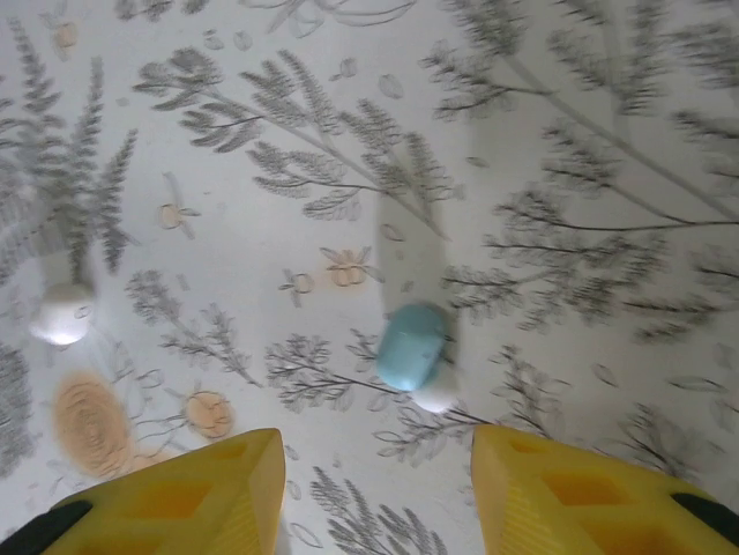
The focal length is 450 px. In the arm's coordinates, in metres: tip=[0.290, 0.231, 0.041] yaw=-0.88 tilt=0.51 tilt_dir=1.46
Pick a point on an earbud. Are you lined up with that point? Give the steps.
Earbud: pixel (435, 392)
Spot straight below the gripper: (411, 408)
Offset right in the picture ≈ 0.007 m
Offset up in the picture ≈ 0.005 m
Picture right, in the arm's axes = (cos(yaw), sin(yaw)) = (cos(-0.88), sin(-0.88)) = (0.637, -0.771)
Picture up, in the arm's axes = (-sin(yaw), cos(yaw)) = (0.771, 0.637)
Move = offset right · picture right + offset up · picture up = 0.007 · (0.637, -0.771) + 0.005 · (0.771, 0.637) = (0.008, -0.002) m
Goal = tip + move = (0.290, 0.231) + (0.008, -0.002) = (0.298, 0.229) m
Length of the move = √(0.008² + (-0.002)²) = 0.008 m
Lined up (within 0.02 m)? 0.008 < 0.02, so yes
